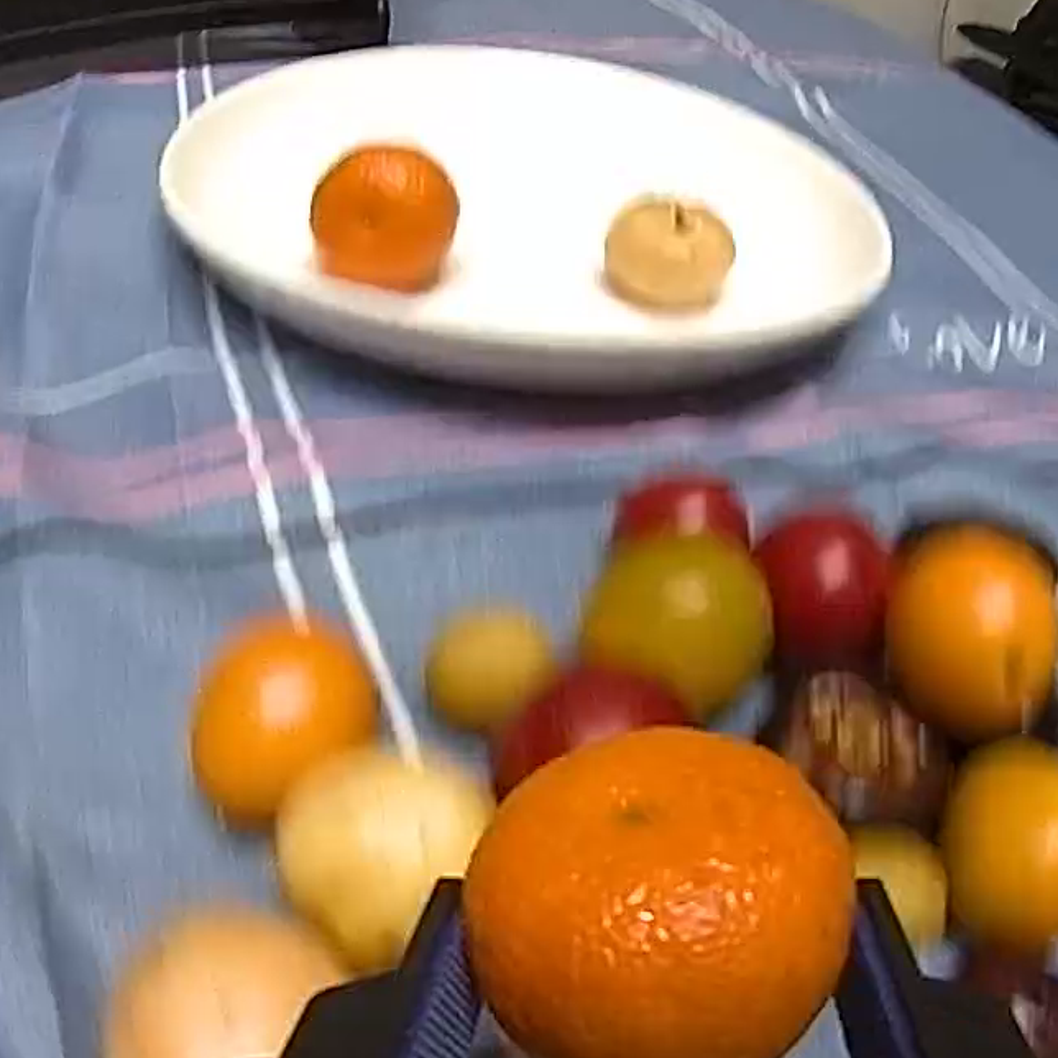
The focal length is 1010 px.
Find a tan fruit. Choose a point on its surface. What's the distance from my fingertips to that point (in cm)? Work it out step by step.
Where the fingertips would meet: at (651, 905), depth ≈ 13.1 cm
Tan fruit: at (667, 252), depth ≈ 29.6 cm
Ahead = object depth - fingertip depth = 29.6 - 13.1 = 16.5 cm
Right of the fingertips ≈ 0.5 cm
Down from the fingertips ≈ -15.5 cm
Total distance = √(ahead² + right² + down²) = √(16.5² + 0.5² + (-15.5)²) = 22.6 cm
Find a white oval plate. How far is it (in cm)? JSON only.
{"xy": [787, 161], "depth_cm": 38.1}
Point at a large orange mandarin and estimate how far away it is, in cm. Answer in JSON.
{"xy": [659, 912], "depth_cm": 10.2}
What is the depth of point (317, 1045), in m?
0.083
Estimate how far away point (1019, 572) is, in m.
0.189
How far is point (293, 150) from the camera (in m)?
0.333
